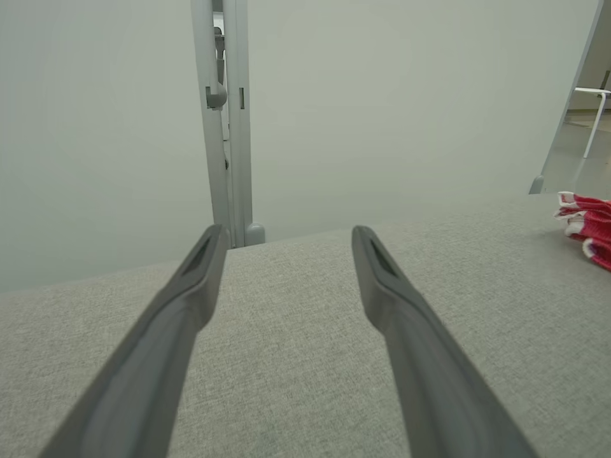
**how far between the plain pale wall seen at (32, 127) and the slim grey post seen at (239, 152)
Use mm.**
316 mm

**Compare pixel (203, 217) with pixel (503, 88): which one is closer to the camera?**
Pixel (203, 217)

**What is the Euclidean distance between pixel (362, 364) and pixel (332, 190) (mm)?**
509 mm

